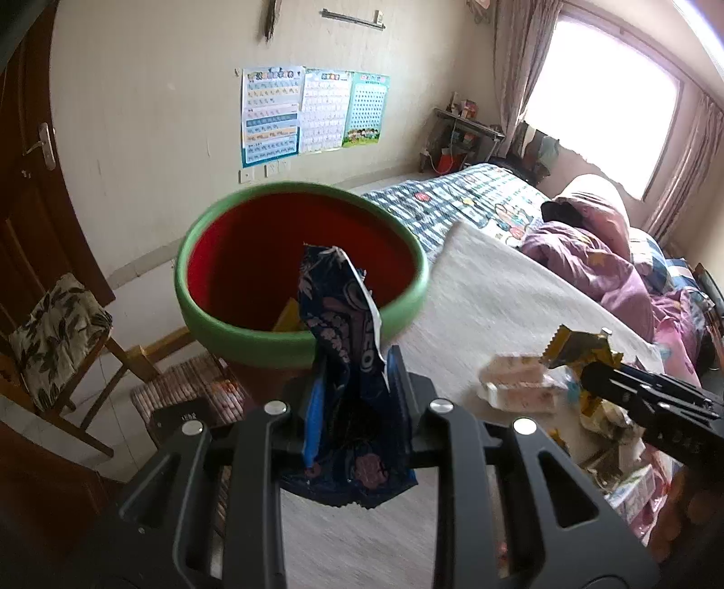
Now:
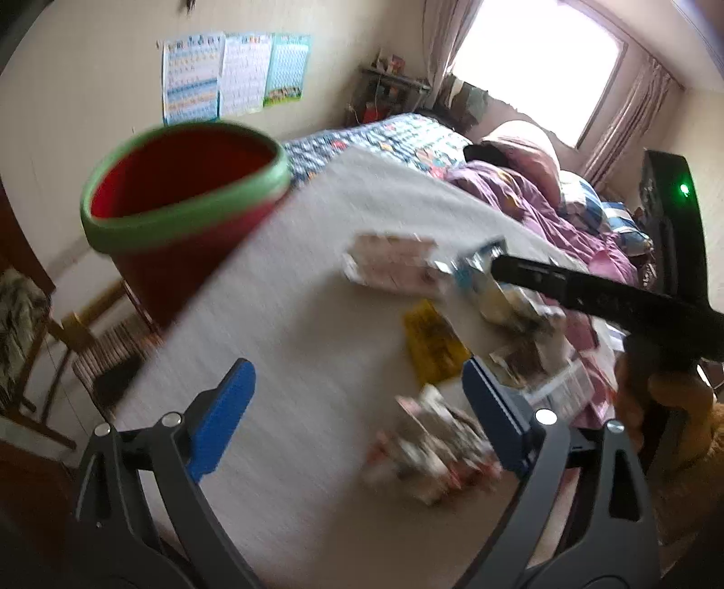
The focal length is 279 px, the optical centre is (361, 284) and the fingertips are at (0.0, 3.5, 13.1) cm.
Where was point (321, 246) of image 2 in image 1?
[453, 357]
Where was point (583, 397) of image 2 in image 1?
[647, 497]
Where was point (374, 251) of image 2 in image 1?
[510, 373]
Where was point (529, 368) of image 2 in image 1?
[611, 472]
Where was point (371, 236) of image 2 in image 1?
[508, 358]
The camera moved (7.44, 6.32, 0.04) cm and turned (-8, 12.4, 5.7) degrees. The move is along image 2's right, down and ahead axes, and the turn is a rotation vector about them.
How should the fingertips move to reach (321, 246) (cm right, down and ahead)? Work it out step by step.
Match in image 1: (453, 357)
Lens distortion: too large to triangulate
Depth ≈ 26.3 cm
Right of the camera = (x - centre x) * depth / focal length = (321 - 361) * 26.3 / 279 = -3.8 cm
Down from the camera = (y - centre y) * depth / focal length = (246 - 284) * 26.3 / 279 = -3.6 cm
From the fingertips = (right, down, depth) - fingertips = (-3.8, -3.6, 26.3) - (0.0, 3.5, 13.1) = (-3.8, -7.1, 13.2) cm
Is that point where the fingertips would close? no
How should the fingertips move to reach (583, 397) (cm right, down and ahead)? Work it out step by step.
Match in image 1: (647, 497)
Lens distortion: too large to triangulate
Depth ≈ 16.9 cm
Right of the camera ≈ 19.4 cm
Down from the camera ≈ 9.8 cm
From the fingertips = (right, down, depth) - fingertips = (19.4, 9.8, 16.9) - (0.0, 3.5, 13.1) = (19.4, 6.3, 3.8) cm
Is that point where the fingertips would close? no
